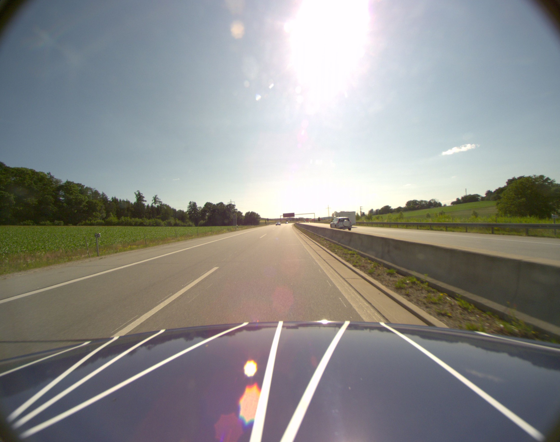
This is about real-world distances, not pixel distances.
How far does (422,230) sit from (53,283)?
2601 cm

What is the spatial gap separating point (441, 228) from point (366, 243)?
17330 millimetres

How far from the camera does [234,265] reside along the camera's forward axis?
757 cm

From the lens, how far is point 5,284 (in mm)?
5905

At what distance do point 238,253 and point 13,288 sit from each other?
720cm

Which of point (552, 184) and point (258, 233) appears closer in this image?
point (258, 233)

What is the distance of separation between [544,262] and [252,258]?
990 cm

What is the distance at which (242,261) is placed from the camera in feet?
27.5

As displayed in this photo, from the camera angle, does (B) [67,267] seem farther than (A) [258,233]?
No

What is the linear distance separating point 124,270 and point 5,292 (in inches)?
101

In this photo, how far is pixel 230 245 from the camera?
1434 centimetres

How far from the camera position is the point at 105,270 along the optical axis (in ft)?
24.3

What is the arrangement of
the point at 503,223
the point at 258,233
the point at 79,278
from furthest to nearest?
1. the point at 258,233
2. the point at 503,223
3. the point at 79,278

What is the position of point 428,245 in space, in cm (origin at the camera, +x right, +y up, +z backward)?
(772, -114, -1027)

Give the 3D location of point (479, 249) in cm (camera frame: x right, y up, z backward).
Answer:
(877, -115, -870)

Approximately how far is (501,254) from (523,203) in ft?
333

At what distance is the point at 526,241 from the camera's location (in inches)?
423

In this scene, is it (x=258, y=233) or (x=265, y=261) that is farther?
(x=258, y=233)

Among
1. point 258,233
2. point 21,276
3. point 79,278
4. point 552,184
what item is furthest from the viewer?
point 552,184

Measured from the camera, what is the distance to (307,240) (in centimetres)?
1613

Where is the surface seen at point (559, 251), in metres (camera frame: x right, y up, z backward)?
(10.84, -1.10, -7.65)

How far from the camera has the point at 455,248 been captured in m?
9.19

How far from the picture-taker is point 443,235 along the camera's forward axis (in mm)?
14864
